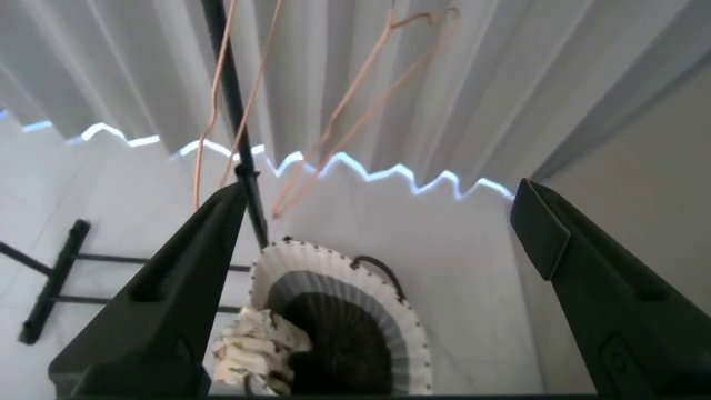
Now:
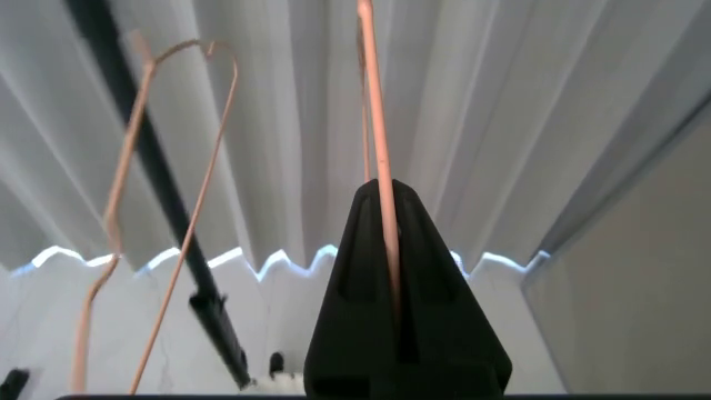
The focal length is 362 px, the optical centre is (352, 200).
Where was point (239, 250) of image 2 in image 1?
[262, 147]
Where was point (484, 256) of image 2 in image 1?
[480, 181]
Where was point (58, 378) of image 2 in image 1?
[112, 233]
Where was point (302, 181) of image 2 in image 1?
[324, 91]
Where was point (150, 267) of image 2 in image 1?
[182, 153]
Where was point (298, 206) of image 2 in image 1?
[318, 113]
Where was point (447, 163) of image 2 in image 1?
[457, 91]
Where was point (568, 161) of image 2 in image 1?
[569, 103]
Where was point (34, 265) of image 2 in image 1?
[83, 138]
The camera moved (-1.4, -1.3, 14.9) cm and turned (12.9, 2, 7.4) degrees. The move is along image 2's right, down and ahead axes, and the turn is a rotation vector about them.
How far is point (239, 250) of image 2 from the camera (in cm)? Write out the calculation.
In image 1: (262, 147)
Lens distortion: small
With the camera's turn undone = (262, 147) rotated by (-12.9, -2, -7.4) degrees = (248, 242)
Shift in x = 248 - 239 = 9 px, too small to triangulate
Depth by eye ≈ 131.3 cm
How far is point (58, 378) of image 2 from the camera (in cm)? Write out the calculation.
In image 1: (112, 233)
Lens distortion: small
With the camera's turn undone = (112, 233) rotated by (-12.9, -2, -7.4) degrees = (91, 355)
Shift in x = 91 - 58 = 33 px
Pixels from centre = 91 - 352 = -261 px
Depth = (focal length · move right - pixels from centre · move ahead) / shift = (362 · (-1.4) - (-261) · 14.9) / 33 = (-506.8 - (-3888.9)) / 33 = 3382.1 / 33 = 102.5 cm
